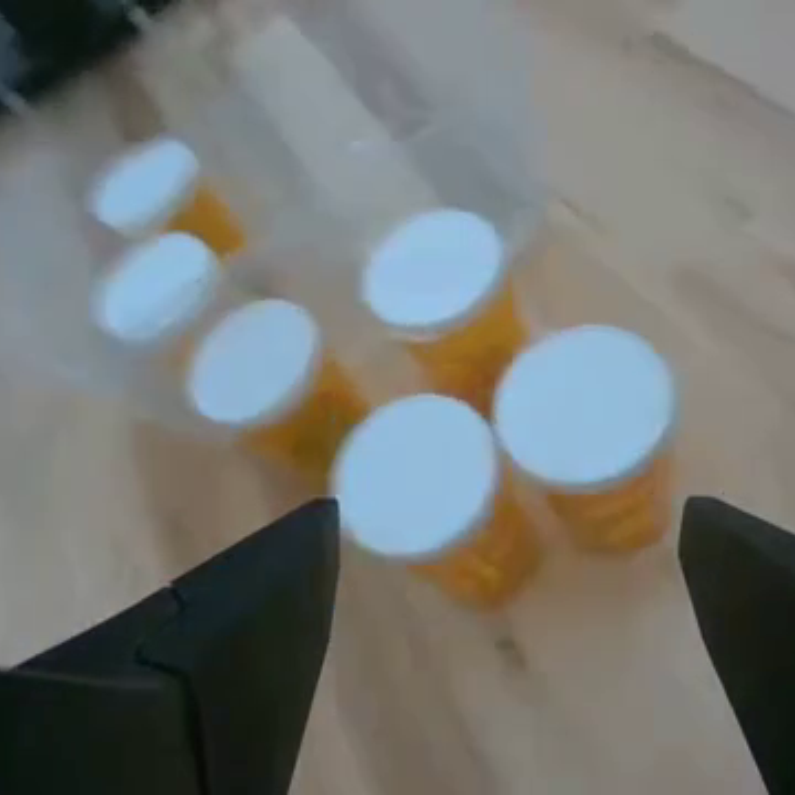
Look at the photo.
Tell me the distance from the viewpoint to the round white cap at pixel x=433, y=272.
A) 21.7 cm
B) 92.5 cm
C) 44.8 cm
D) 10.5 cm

A)

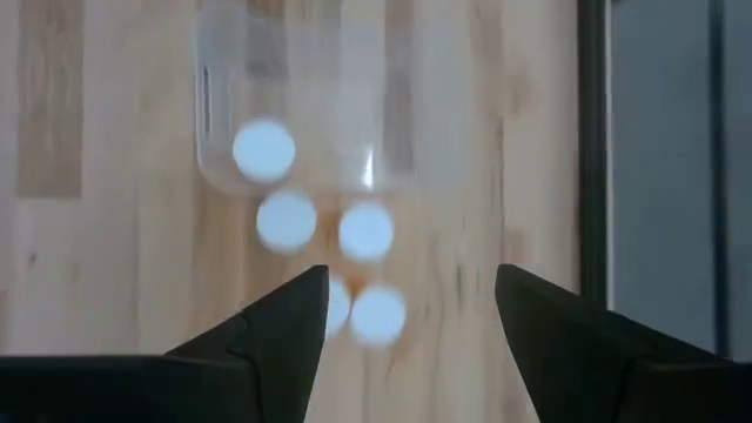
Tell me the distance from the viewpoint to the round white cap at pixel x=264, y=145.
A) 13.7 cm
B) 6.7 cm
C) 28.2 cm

C)

